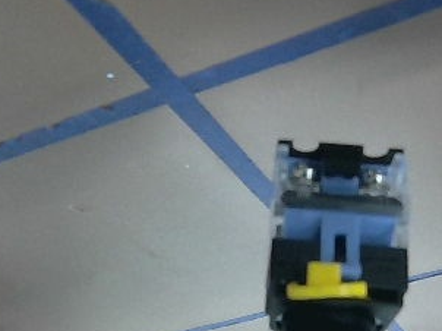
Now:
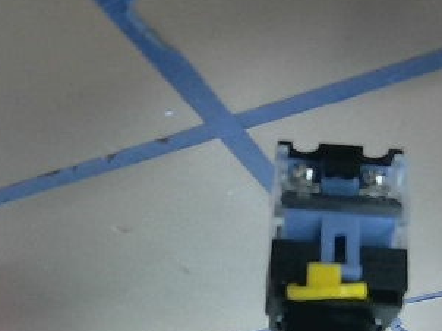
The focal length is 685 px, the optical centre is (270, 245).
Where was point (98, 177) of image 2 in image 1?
[46, 150]
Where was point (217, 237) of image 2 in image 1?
[181, 217]
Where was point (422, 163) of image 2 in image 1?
[386, 131]
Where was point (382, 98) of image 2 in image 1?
[336, 57]
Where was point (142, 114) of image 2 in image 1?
[83, 78]
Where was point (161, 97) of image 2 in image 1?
[100, 58]
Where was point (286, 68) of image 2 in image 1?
[229, 23]
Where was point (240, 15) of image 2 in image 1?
out of view
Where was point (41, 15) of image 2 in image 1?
out of view
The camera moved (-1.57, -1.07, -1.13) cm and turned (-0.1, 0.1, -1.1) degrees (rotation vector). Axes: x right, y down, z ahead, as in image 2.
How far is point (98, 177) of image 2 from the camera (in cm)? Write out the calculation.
Same point in image 1: (46, 150)
Lens distortion: small
Corrected for the turn = (46, 150) rotated by (0.1, -0.1, 1.1) degrees = (46, 144)
Disparity in x = 46 - 98 = -52 px
Pixels from centre = 46 - 270 = -224 px
Depth = (focal length · move right - pixels from centre · move ahead) / disparity = (685 · (-1.57) - (-224) · (-1.13)) / (-52) = (-1075.45 - 253.12) / (-52) = -1328.57 / (-52) = 25.5 cm
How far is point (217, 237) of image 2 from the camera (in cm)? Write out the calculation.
Same point in image 1: (181, 217)
Lens distortion: small
Corrected for the turn = (181, 217) rotated by (0.1, -0.1, 1.1) degrees = (180, 214)
Disparity in x = 180 - 217 = -37 px
Pixels from centre = 180 - 270 = -90 px
Depth = (focal length · move right - pixels from centre · move ahead) / disparity = (685 · (-1.57) - (-90) · (-1.13)) / (-37) = (-1075.45 - 101.7) / (-37) = -1177.15 / (-37) = 31.8 cm
